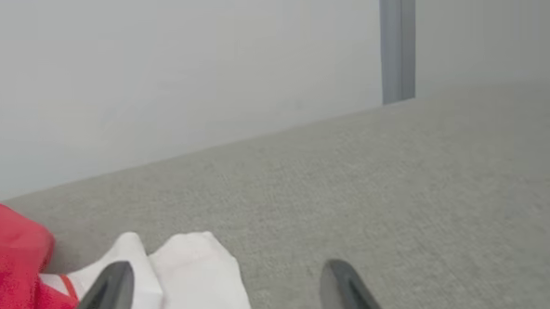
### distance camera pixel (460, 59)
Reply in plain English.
60.2 cm, roughly.

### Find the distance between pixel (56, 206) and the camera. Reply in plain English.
Its depth is about 30.7 cm.

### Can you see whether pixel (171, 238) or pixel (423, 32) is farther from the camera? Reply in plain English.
It's pixel (423, 32).

